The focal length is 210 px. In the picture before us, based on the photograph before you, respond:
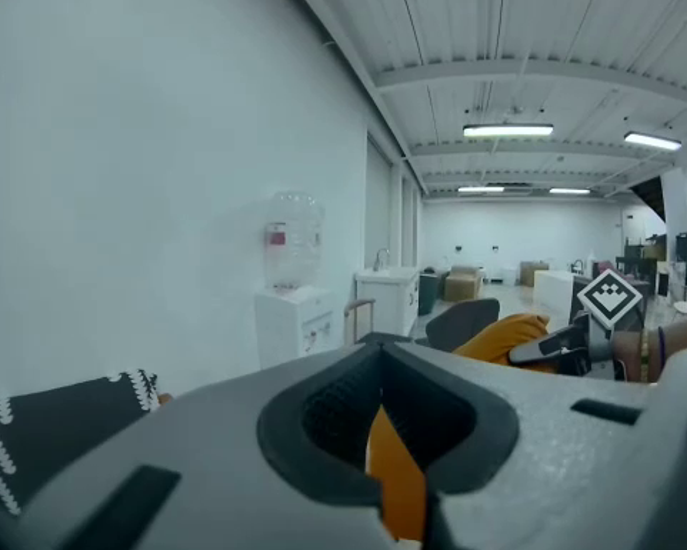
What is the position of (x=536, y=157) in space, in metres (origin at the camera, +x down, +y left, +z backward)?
(-2.135, -3.636, -2.731)

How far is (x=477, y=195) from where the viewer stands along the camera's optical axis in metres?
4.232

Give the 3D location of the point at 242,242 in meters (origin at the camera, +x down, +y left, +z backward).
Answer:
(-0.140, 0.468, -0.960)

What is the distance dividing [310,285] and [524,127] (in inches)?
116.45

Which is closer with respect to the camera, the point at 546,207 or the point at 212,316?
the point at 212,316

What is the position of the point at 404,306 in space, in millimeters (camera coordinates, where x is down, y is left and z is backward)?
(295, -550, -1919)

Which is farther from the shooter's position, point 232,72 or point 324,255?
point 324,255

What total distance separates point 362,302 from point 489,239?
4369mm

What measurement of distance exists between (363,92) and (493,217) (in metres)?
4.115

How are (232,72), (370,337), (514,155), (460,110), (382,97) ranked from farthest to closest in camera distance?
(514,155) → (460,110) → (382,97) → (370,337) → (232,72)

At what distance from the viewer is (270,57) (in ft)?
2.747

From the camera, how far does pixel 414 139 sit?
304.6 cm

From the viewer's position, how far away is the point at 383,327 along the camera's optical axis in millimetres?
1984

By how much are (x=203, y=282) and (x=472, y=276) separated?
4.169 metres

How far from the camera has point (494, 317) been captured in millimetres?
991

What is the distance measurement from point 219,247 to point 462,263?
16.654 ft

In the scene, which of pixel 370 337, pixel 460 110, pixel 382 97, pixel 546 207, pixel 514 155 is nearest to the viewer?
pixel 370 337

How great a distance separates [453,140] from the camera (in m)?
2.891

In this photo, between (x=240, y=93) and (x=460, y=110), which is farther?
(x=460, y=110)

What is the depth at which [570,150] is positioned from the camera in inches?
80.51

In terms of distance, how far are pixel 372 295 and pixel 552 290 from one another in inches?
134.22

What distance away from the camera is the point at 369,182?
266.1cm

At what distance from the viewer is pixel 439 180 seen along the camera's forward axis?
4.322m
